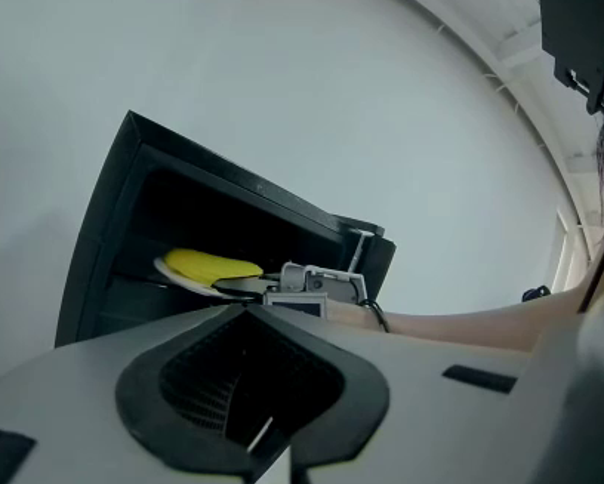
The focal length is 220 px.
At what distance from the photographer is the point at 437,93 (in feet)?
4.002

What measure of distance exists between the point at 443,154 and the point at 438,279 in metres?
0.784

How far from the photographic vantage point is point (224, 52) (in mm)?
737

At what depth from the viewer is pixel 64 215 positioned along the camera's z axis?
16.85 inches

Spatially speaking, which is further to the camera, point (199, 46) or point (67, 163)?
point (199, 46)

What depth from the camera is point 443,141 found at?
1287 millimetres

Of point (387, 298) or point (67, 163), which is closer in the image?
point (67, 163)

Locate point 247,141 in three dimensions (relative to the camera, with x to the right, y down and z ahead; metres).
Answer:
(-0.220, -0.429, 0.869)

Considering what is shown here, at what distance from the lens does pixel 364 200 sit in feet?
3.729

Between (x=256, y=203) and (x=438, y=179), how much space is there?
144.1 cm

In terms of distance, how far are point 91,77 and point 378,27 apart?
1.526 m

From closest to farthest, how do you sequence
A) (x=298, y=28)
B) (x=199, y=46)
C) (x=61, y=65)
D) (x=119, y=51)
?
1. (x=61, y=65)
2. (x=119, y=51)
3. (x=199, y=46)
4. (x=298, y=28)

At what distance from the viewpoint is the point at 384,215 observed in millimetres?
1198

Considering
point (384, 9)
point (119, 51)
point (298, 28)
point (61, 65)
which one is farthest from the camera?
point (384, 9)

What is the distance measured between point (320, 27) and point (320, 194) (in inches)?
35.81

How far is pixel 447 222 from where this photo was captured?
1.408 m

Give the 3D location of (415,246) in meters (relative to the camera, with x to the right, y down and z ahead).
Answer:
(0.663, 0.042, 1.327)

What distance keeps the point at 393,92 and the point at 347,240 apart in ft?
3.839

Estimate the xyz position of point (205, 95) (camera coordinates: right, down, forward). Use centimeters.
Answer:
(-39.3, -62.3, 75.5)

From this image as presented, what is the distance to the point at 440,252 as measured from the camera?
142.7 centimetres

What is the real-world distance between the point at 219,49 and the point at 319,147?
2.174 ft

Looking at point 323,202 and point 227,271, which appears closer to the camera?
point 227,271

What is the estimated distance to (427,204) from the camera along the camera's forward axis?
1.308 m
